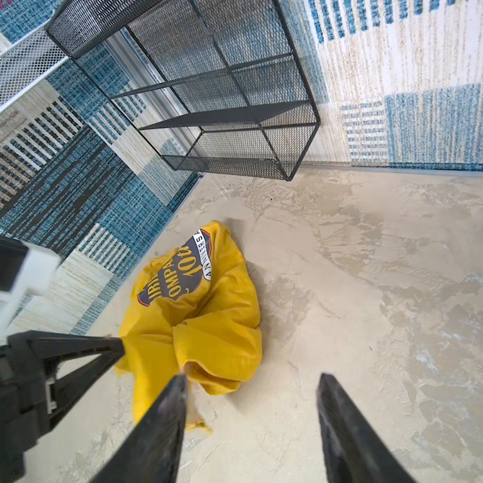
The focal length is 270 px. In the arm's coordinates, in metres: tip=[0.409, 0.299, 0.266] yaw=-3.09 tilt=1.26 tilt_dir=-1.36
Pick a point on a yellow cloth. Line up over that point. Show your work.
Yellow cloth: pixel (190, 323)
Spot straight below the gripper: (369, 463)
Gap right in the picture ~ -0.143 m
Gap up in the picture ~ 0.119 m
Picture right, in the arm's axes = (cos(yaw), sin(yaw)) = (cos(-3.09), sin(-3.09)) = (-0.999, -0.052)
Picture up, in the arm's axes = (-sin(yaw), cos(yaw)) = (0.052, -0.999)
Move = gap right * picture right + gap up * picture up = -0.143 * (-0.999, -0.052) + 0.119 * (0.052, -0.999) = (0.149, -0.111) m
Target = tip + move = (0.409, 0.299) + (0.149, -0.111) = (0.558, 0.188) m
Distance to move = sqrt(0.149**2 + (-0.111)**2) = 0.186 m
Lined up to begin with (within 0.02 m)? 0.186 >= 0.02, so no
